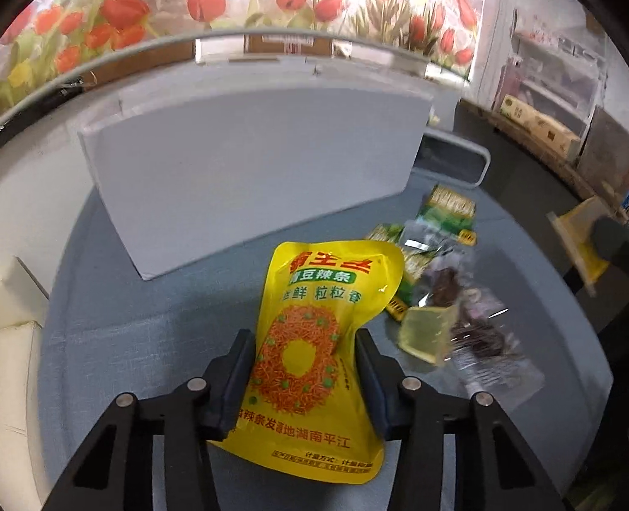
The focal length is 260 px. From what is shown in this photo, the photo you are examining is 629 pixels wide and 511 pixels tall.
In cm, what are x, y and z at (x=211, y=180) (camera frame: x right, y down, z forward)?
(-6.6, -4.9, 15.0)

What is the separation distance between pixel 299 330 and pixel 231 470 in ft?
0.29

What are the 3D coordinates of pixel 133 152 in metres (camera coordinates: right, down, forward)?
(-0.098, -0.059, 0.106)

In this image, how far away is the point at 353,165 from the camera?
216 mm

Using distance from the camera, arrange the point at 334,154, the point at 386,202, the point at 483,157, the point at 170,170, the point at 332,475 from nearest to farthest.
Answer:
the point at 332,475
the point at 170,170
the point at 334,154
the point at 386,202
the point at 483,157

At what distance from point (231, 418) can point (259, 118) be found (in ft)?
0.51

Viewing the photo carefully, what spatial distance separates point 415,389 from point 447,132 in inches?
14.19

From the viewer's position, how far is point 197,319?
0.15 meters

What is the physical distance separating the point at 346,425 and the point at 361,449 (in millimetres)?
11

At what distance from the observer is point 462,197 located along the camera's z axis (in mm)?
248

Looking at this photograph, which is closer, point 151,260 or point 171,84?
point 151,260

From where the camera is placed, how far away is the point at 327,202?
0.23 meters

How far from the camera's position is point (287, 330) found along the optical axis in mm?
102

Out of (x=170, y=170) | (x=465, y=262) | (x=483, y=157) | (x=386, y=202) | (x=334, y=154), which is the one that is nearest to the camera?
(x=170, y=170)

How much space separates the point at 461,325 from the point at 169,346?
0.669ft

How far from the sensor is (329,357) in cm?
9.3

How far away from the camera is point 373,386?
7.8 centimetres

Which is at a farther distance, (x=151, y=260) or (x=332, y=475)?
(x=151, y=260)

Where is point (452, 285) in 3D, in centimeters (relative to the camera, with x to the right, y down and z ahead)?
(11.3, 2.3, 18.5)

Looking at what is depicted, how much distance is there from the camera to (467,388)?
0.14m

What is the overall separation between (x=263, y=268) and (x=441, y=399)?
0.491ft

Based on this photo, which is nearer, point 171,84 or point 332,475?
point 332,475

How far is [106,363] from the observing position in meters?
0.12
